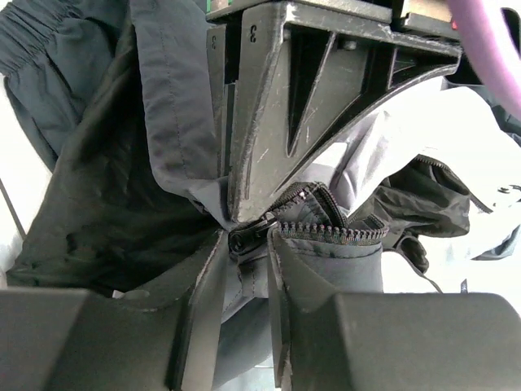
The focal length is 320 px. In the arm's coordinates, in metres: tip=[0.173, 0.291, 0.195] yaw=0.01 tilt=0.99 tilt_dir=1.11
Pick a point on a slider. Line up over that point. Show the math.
Slider: at (248, 239)
Going straight down, the gripper lands at: (247, 235)
Error right in the image ~ 0.001 m
Error up in the image ~ -0.002 m
Image right, in the arm's axes = (cos(yaw), sin(yaw)) = (cos(0.01), sin(0.01)) = (1.000, 0.010)
Image up, in the arm's axes = (-sin(yaw), cos(yaw)) = (-0.010, 1.000)
Move = error right * image right + error up * image up = 0.001 * (1.000, 0.010) + (-0.002) * (-0.010, 1.000) = (0.001, -0.002) m
Target = tip + move = (0.173, 0.291) + (0.001, -0.002) = (0.174, 0.289) m
Distance to move = sqrt(0.001**2 + (-0.002)**2) = 0.002 m
Already lined up (within 0.02 m)? 0.002 < 0.02, so yes
